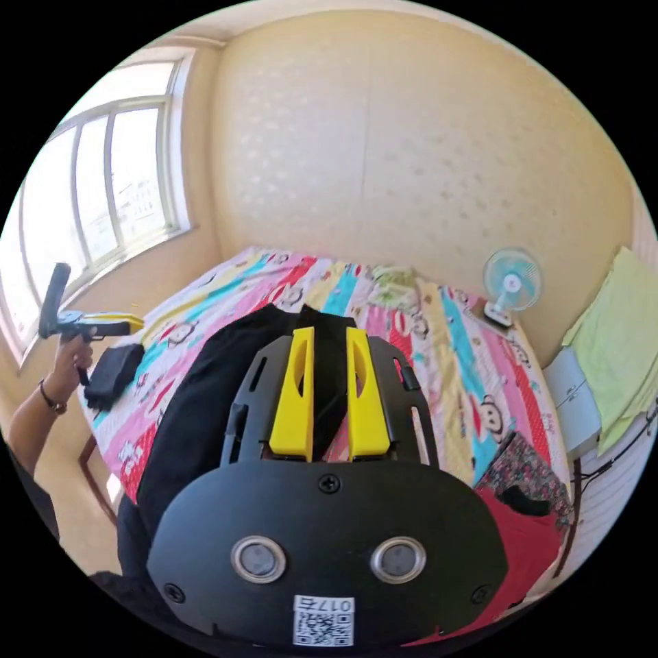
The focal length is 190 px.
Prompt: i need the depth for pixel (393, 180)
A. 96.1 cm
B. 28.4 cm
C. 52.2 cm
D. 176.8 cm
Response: A

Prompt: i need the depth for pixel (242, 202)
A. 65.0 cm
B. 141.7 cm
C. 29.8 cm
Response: B

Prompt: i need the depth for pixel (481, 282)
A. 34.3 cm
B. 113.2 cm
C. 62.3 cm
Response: B

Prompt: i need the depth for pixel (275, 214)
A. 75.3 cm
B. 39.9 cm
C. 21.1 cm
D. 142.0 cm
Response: D

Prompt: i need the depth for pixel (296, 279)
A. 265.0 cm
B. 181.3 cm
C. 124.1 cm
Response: C

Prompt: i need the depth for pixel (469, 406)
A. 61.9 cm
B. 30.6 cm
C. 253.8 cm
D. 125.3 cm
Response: A

